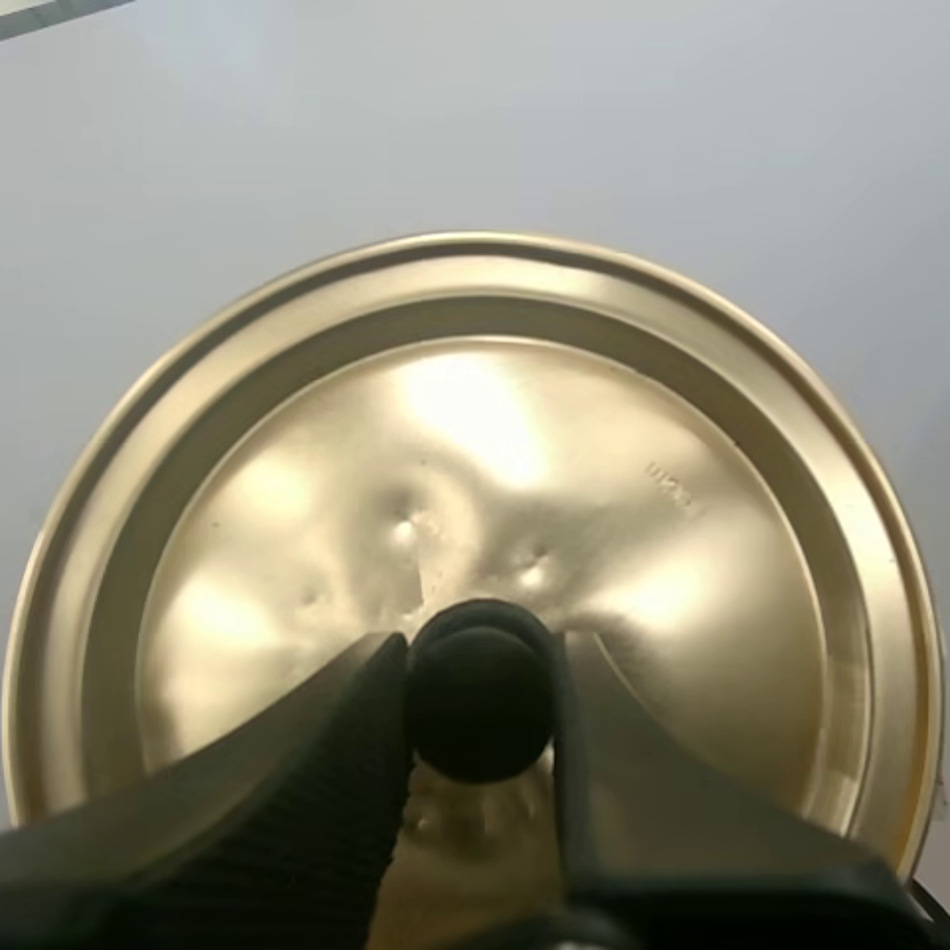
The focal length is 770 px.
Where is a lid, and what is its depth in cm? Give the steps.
Pixel: (426, 424)
Edge pixels: (49, 514), (920, 567)
Span in the image = sqrt((920 - 49)^2 + (567 - 514)^2) = 873 px
Real span: about 15.8 cm
Depth = focal length * real span / span in the image = 770 * 15.8 / 873 = 13.9 cm
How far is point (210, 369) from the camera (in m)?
0.141
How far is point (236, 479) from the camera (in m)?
0.147
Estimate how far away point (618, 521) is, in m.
0.145
